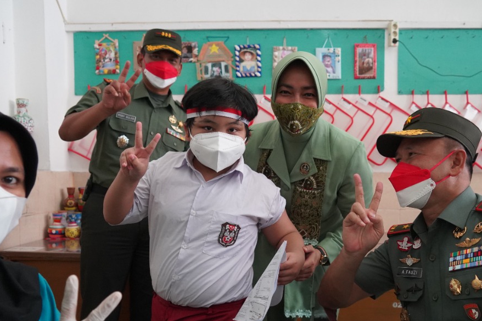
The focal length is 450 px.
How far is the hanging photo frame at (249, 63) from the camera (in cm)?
382.6
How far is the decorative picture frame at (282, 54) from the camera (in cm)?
380.7
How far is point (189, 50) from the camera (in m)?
3.842
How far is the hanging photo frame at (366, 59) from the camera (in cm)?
377.5
